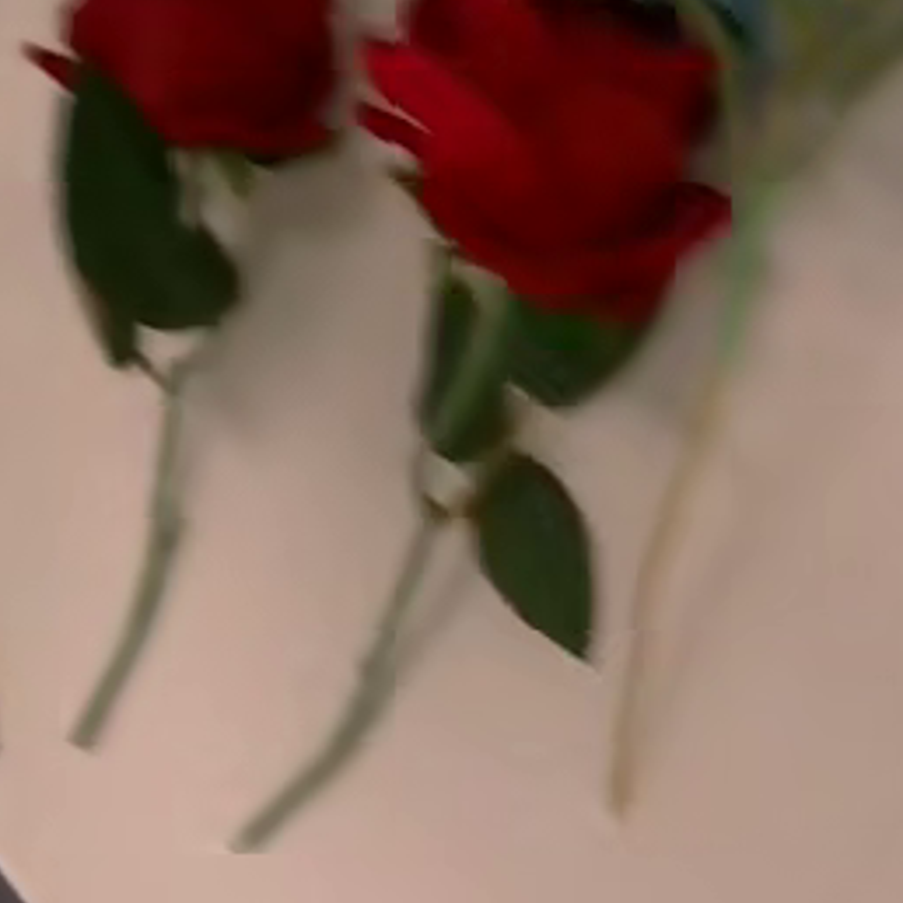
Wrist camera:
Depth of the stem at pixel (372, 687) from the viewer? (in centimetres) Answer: 43.2
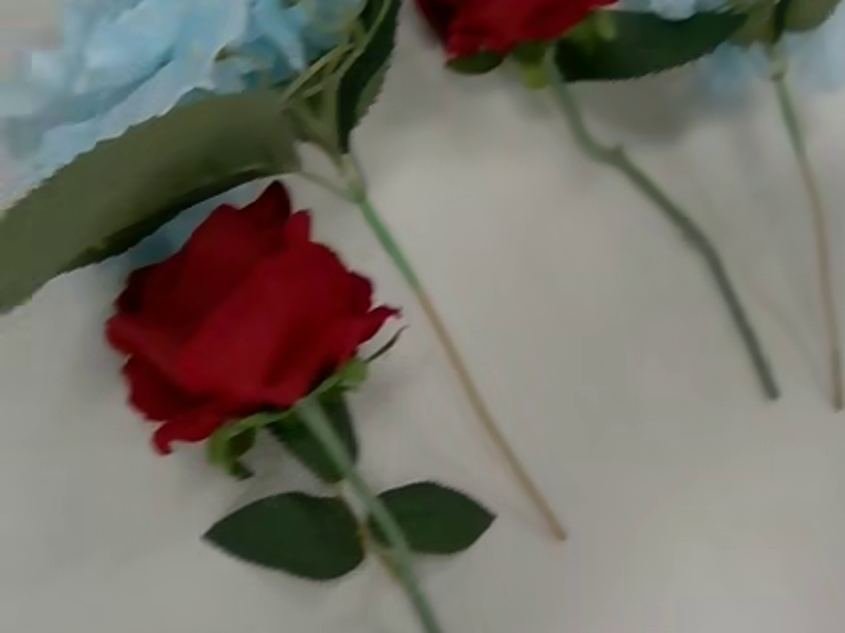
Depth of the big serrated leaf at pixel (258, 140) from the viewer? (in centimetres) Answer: 23.5
